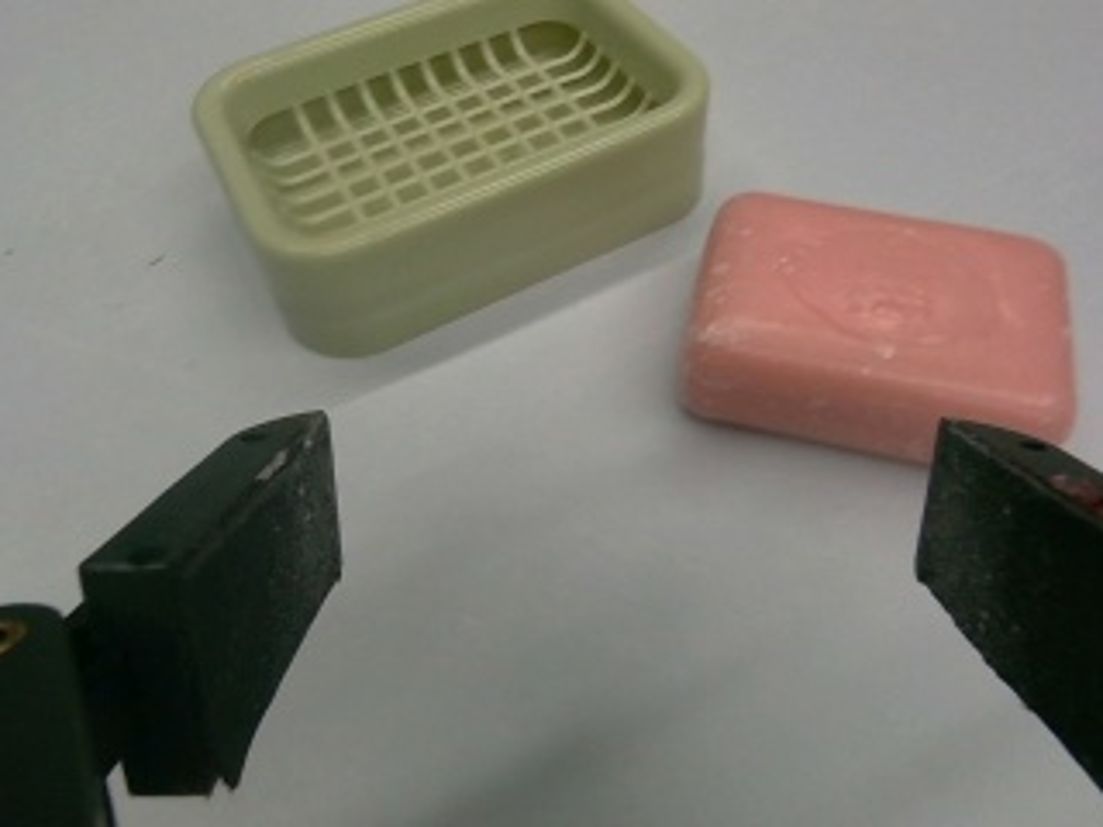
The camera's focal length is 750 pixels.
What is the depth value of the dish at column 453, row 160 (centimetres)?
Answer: Maybe 19.9cm.
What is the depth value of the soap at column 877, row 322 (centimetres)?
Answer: Maybe 15.1cm.
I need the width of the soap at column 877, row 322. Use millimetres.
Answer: I'd estimate 53mm.
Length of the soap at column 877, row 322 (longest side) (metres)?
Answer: Estimated 0.075m.
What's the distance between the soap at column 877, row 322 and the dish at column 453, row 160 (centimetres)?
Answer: It's about 11.5cm.
